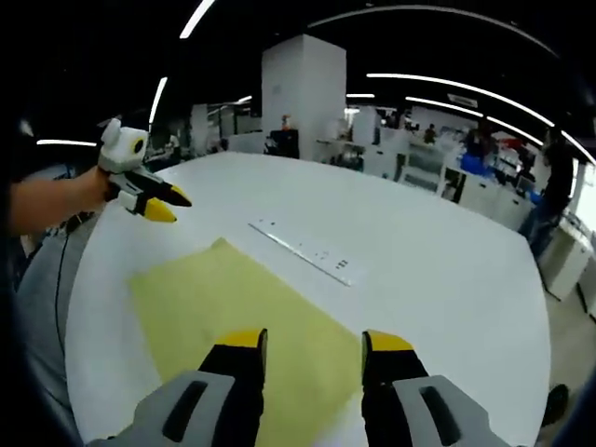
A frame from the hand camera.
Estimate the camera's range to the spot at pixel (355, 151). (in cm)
About 230.9 centimetres.
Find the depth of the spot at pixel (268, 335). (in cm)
The spot at pixel (268, 335) sits about 21.5 centimetres away.
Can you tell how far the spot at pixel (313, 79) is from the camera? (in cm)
It's roughly 230.5 centimetres from the lens.
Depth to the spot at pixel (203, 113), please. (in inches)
Somewhere near 153.1 inches.
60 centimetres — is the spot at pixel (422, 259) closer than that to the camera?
yes
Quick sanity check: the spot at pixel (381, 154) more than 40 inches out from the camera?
yes
